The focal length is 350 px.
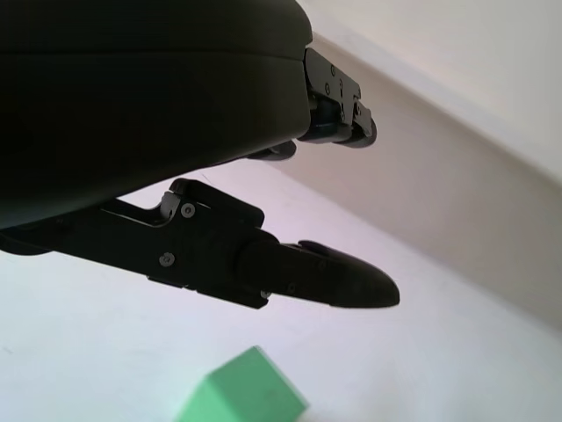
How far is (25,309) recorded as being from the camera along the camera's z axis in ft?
0.716

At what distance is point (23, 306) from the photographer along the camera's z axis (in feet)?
0.718

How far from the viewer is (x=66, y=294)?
22.9 centimetres

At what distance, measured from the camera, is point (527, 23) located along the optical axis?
287 mm

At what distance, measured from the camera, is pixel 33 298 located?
0.729 ft

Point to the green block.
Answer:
[245,391]

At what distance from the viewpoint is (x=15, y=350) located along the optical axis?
0.684 ft

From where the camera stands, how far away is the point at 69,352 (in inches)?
8.50

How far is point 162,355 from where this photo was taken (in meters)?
0.231
